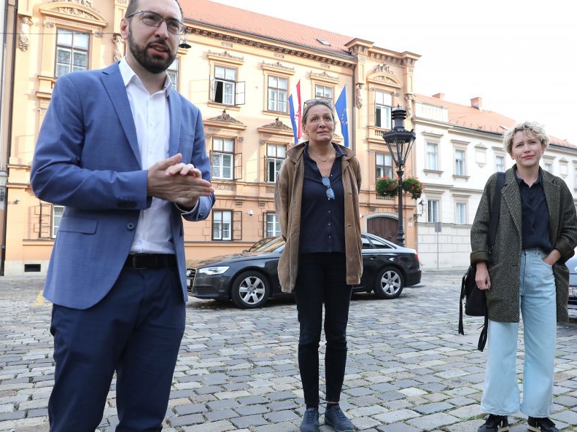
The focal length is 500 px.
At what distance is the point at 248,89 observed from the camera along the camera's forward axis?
25038mm

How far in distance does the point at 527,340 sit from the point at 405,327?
3727 millimetres

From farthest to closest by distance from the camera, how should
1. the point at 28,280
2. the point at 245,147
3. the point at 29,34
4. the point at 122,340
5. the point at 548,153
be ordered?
1. the point at 548,153
2. the point at 245,147
3. the point at 29,34
4. the point at 28,280
5. the point at 122,340

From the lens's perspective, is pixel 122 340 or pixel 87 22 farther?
pixel 87 22

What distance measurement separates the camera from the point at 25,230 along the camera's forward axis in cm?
1990

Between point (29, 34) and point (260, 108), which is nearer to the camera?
point (29, 34)

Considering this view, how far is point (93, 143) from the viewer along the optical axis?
5.94 feet

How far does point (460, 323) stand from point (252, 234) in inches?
826

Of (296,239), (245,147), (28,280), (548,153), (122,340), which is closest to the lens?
(122,340)

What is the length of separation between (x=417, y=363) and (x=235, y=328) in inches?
111

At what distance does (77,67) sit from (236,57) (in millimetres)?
7286

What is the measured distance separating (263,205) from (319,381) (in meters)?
20.6

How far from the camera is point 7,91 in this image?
2005 centimetres

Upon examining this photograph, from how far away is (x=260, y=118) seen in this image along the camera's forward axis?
83.0 feet

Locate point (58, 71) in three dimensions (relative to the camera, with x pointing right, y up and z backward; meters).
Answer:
(-9.41, 5.93, -21.04)

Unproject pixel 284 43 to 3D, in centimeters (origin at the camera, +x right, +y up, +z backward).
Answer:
(-21, 892, -2577)

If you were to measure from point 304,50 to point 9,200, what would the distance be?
15590 mm

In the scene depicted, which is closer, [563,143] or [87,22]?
[87,22]

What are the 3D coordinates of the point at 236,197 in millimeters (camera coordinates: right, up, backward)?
(-2457, 871, -23969)

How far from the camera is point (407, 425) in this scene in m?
3.08

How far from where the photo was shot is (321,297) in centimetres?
314

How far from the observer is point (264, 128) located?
2504cm

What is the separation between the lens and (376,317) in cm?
768
